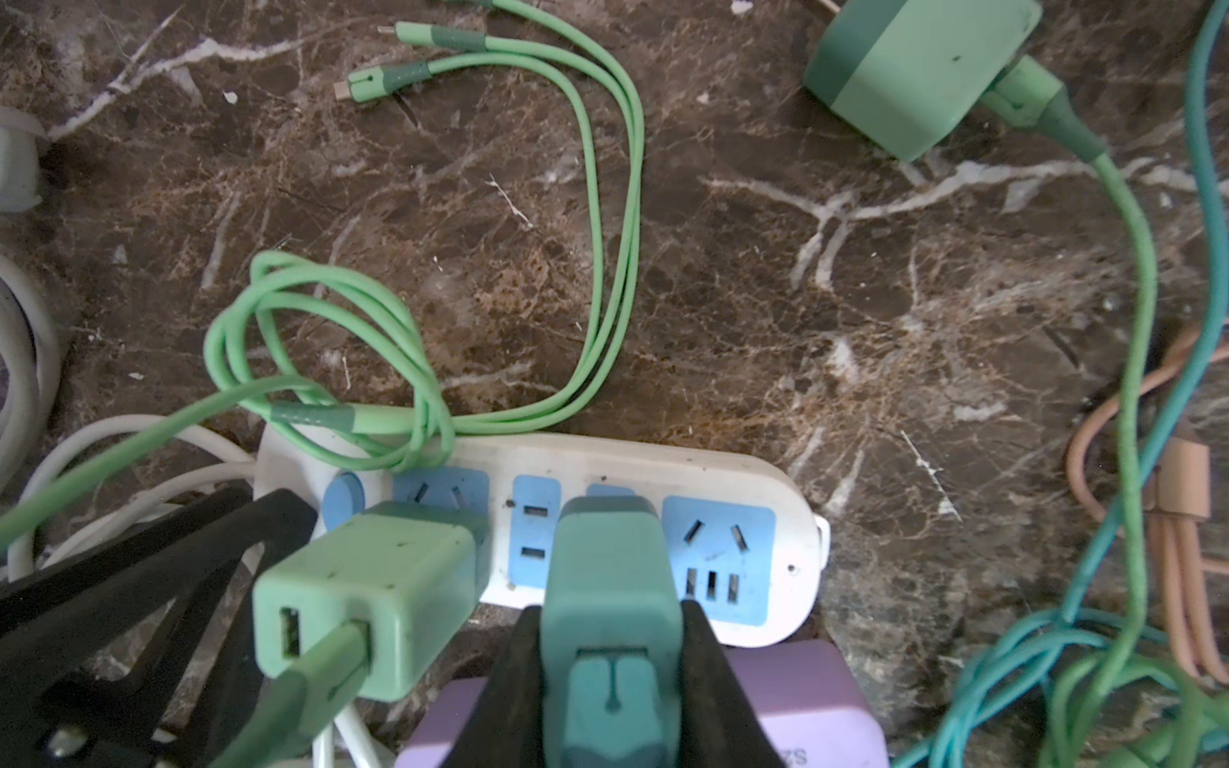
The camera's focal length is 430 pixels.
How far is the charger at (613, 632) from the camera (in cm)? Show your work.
Actual size ≈ 2.5 cm
Edges: (539, 632), (683, 632)
Size in pixels = 683 − 539 = 144 px
Depth = focal length × actual size ÷ size in pixels = 430 × 2.5 ÷ 144 = 7.5 cm
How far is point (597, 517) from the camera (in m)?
0.105
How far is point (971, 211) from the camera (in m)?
0.144
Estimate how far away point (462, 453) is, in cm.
14.1
